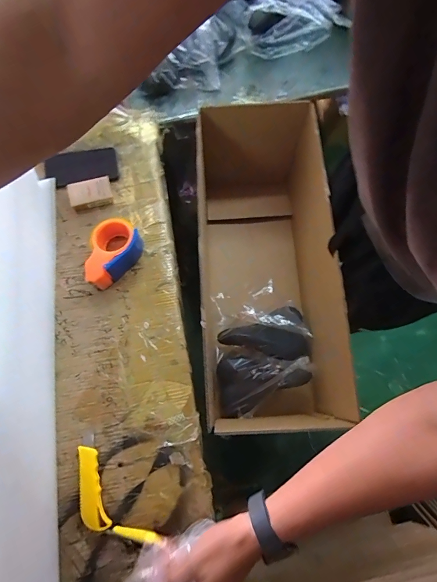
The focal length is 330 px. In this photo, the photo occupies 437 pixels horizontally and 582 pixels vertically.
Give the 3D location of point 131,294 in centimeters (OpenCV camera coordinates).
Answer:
(-17.6, 0.8, 67.2)

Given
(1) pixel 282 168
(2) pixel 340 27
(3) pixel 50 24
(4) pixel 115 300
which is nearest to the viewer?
(3) pixel 50 24

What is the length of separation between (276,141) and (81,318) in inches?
32.05

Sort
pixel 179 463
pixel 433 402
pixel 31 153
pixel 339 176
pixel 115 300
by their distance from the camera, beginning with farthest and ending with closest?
pixel 339 176 → pixel 115 300 → pixel 179 463 → pixel 433 402 → pixel 31 153

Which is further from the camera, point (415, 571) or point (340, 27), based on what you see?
point (340, 27)

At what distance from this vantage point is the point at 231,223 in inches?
44.11

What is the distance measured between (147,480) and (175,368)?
0.628 ft

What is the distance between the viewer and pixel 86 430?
594mm

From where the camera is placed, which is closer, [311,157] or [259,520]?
[259,520]

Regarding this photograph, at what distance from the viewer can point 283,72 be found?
938 mm

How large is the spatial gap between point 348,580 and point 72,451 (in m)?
0.609

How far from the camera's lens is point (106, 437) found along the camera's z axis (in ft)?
1.936

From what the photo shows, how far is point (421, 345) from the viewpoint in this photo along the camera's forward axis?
1.320m

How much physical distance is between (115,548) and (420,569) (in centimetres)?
55.3

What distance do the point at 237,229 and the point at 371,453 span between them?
2.773 ft

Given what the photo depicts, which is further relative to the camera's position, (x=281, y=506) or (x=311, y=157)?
(x=311, y=157)

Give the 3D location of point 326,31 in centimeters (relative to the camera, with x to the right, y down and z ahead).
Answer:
(29.9, -71.6, 91.8)

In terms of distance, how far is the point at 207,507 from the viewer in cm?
55.2

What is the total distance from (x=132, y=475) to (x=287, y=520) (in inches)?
11.94

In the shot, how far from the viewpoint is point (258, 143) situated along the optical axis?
1047 millimetres

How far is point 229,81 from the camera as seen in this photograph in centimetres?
93.3

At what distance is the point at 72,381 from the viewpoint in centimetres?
61.3

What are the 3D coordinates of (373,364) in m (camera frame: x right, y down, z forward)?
(0.630, 0.298, 1.349)
